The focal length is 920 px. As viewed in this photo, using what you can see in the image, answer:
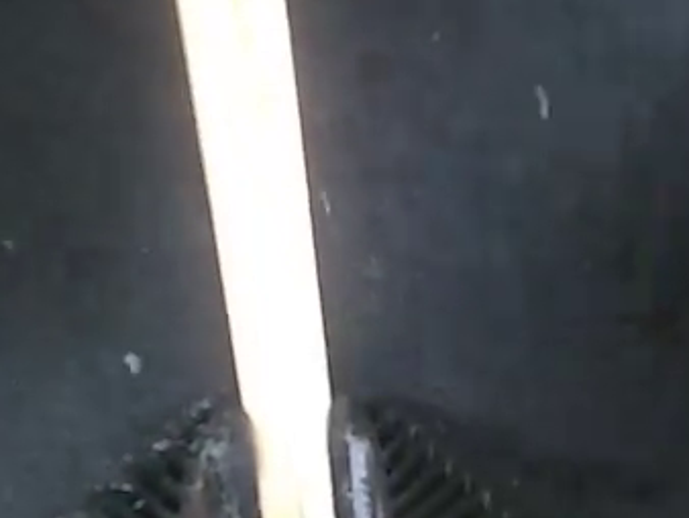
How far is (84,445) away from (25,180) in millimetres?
39

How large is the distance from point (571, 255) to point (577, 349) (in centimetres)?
1.4

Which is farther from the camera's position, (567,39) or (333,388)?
(333,388)

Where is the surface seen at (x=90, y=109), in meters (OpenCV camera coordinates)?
(-0.029, -0.017, 0.106)

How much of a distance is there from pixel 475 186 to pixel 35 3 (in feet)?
0.17

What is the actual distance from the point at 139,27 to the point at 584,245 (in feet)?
0.19

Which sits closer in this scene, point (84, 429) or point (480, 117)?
point (480, 117)

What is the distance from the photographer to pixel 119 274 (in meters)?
0.12

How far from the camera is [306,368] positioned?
12.0cm

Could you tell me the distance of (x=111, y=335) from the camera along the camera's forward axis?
12.0 cm

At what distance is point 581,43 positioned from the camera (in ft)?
0.33

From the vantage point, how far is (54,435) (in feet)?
0.42

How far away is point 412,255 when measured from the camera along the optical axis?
115 mm

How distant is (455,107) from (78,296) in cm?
5.3

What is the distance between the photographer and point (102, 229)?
113 millimetres

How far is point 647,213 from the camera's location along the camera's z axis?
109 mm

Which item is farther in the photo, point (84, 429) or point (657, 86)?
point (84, 429)

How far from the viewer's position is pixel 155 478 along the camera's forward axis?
106 millimetres

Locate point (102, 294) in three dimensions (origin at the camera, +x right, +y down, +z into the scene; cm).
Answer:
(-3.1, 0.5, 11.8)

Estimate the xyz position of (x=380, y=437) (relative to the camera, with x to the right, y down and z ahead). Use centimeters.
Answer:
(0.5, 2.3, 11.8)
